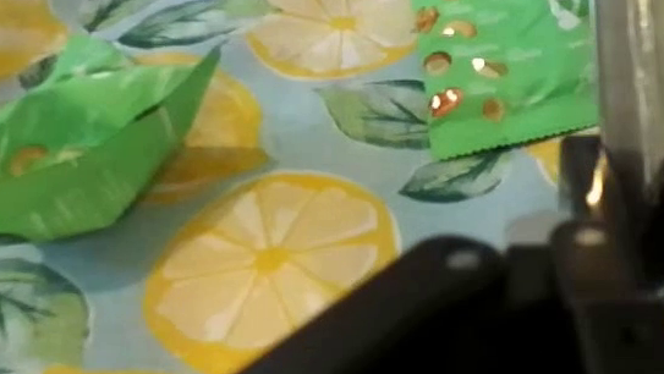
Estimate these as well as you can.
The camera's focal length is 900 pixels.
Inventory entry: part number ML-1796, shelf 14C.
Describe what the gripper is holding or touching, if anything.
The gripper doesn't appear to be holding anything, though its jaws are only partly in view.
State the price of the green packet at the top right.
can't tell from the photo
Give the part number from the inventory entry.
ML-1796
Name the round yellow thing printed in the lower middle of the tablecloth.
a citrus slice
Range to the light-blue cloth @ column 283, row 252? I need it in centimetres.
30.0 cm
